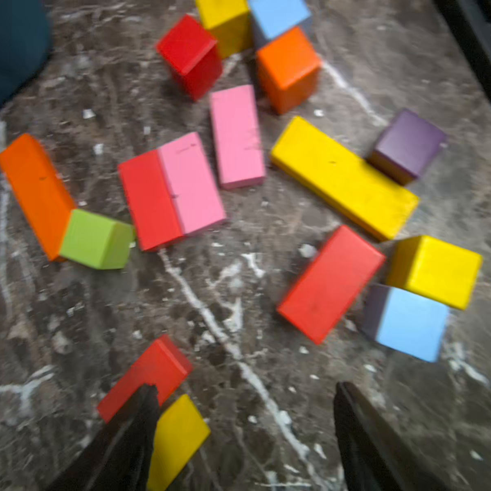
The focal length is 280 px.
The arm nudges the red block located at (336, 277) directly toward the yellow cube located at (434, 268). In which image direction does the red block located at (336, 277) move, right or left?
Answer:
Right
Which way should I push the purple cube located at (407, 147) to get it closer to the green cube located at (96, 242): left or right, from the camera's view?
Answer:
Left
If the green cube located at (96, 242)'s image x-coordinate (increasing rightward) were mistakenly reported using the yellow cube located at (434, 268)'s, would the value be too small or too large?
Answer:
Too large
